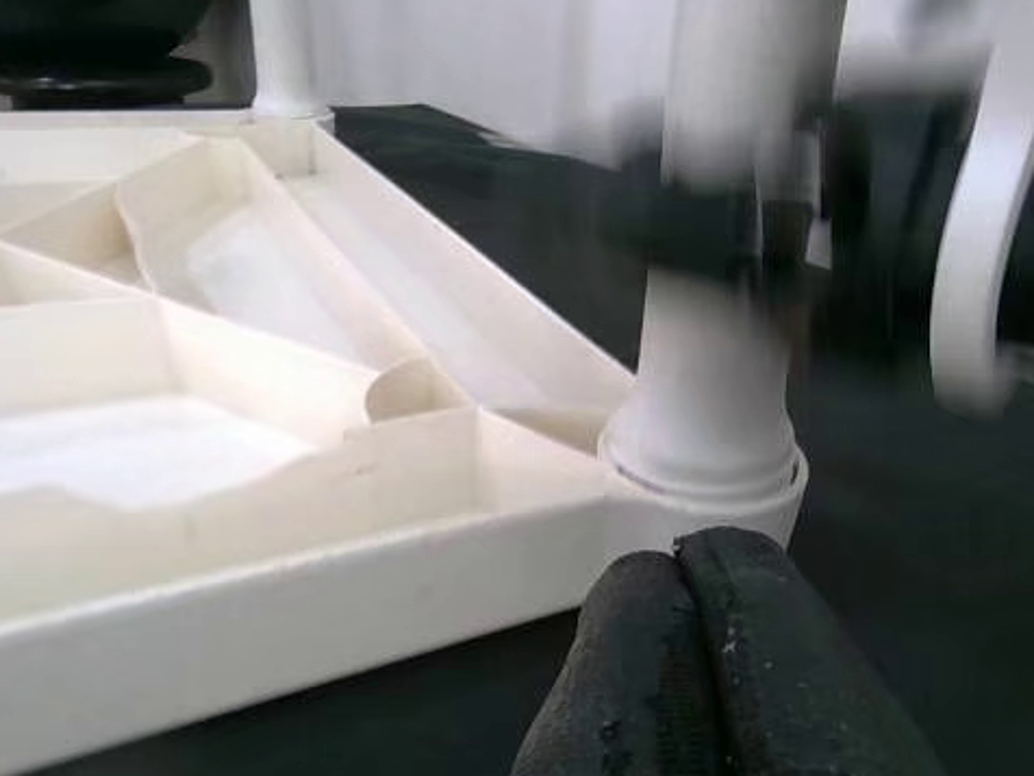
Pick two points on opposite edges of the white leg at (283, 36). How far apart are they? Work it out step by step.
True span ≈ 3.1 cm
Opposite edges: (253, 38), (309, 35)
Span in the image = √((309 − 253)² + (38 − 35)²) = 56 px
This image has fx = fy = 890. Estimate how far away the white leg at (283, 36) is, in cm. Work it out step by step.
Distance = focal length × true span ÷ span in the image = 890 × 3.1 ÷ 56 = 49.3 cm
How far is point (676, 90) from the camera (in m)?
0.169
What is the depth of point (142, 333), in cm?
26.6
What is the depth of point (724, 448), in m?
0.215
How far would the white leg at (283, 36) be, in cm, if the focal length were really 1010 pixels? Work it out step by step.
Distance = focal length × true span ÷ span in the image = 1010 × 3.1 ÷ 56 = 55.9 cm
